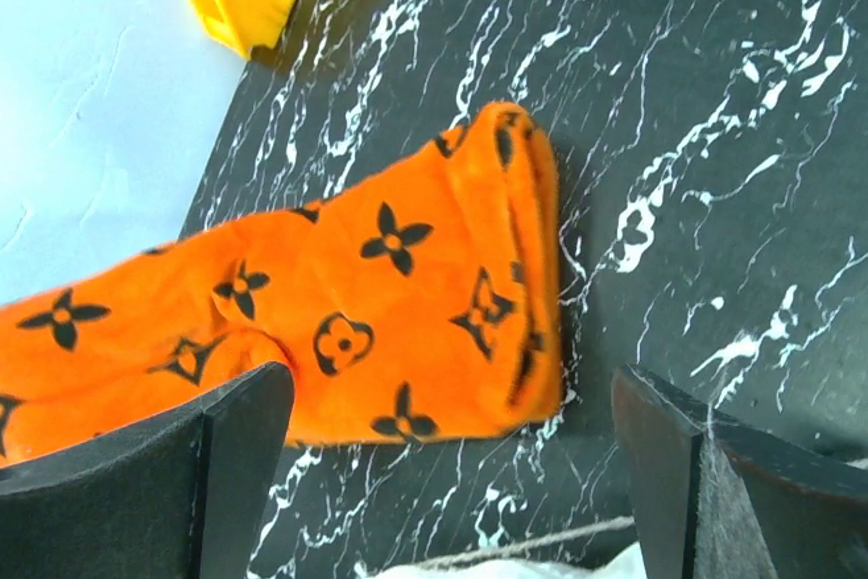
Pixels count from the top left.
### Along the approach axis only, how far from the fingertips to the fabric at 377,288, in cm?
Around 16.9 cm

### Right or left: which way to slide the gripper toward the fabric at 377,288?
Left

